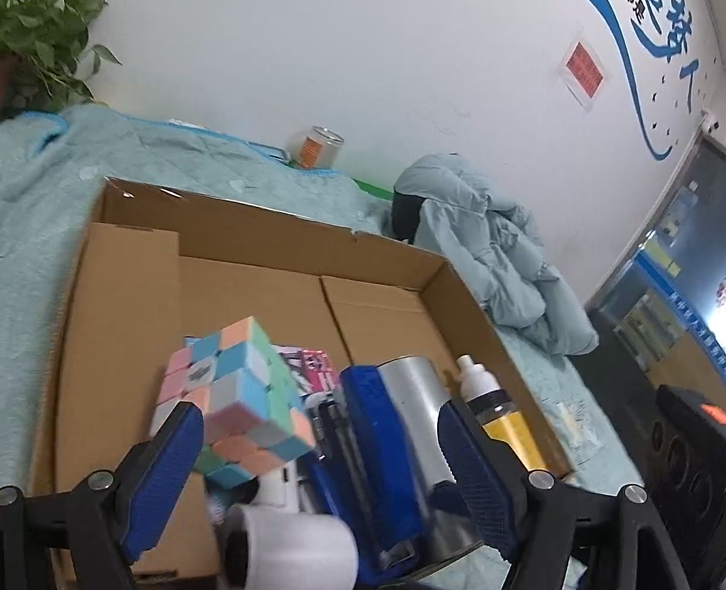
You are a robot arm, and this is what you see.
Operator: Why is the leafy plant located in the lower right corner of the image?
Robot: It is in the upper left corner.
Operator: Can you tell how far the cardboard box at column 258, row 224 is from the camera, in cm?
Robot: That's 37.5 cm.
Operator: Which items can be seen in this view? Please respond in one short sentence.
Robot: The view shows an open cardboard box holding a puzzle cube, a bottle and other small items, with a padded garment, a tin can and a leafy plant behind it.
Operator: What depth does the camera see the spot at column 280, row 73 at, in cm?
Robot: 70.2 cm, roughly.
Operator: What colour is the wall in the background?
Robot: White.
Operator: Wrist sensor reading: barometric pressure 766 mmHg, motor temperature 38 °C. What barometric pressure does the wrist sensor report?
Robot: The wrist sensor reports a barometric pressure of 766 mmHg.
